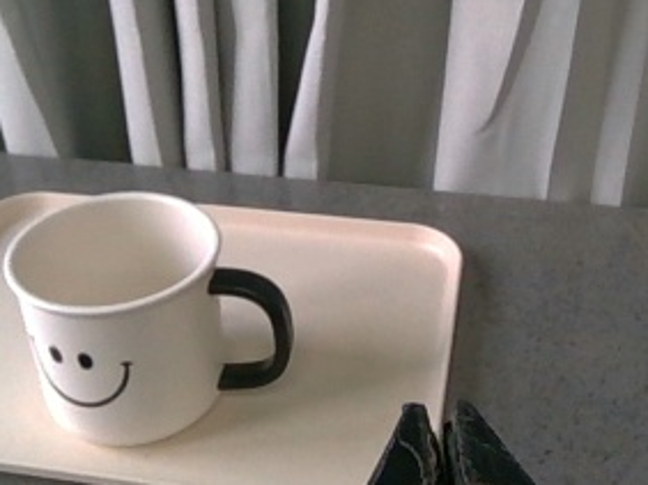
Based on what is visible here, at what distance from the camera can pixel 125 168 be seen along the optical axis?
678 mm

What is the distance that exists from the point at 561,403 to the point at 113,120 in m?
0.401

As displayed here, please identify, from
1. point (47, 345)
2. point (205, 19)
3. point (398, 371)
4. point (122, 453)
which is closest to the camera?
point (47, 345)

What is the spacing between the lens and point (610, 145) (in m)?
0.582

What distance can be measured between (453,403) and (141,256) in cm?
17.5

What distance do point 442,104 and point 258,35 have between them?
0.416 feet

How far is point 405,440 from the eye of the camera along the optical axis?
9.0cm

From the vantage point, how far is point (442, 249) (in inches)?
22.18

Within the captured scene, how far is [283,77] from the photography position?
617 mm

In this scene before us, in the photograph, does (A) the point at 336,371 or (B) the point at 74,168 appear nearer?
(A) the point at 336,371

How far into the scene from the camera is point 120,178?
66.8 cm

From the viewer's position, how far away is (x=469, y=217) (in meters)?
0.605

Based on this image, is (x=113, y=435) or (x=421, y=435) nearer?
(x=421, y=435)

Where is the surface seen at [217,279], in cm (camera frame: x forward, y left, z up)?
(41.5, 4.8, -1.6)

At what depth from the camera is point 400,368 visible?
48.1 centimetres

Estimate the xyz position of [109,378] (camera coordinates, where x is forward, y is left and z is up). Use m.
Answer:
(0.407, 0.094, -0.059)

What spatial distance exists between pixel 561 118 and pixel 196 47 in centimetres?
24.0

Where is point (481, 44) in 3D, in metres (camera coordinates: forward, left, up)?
(0.540, -0.094, 0.118)

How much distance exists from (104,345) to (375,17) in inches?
11.31

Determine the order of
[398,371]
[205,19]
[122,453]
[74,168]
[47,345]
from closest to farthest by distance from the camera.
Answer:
[47,345]
[122,453]
[398,371]
[205,19]
[74,168]

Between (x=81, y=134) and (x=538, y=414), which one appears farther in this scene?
(x=81, y=134)

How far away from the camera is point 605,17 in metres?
0.522

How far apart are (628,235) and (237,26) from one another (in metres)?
0.285
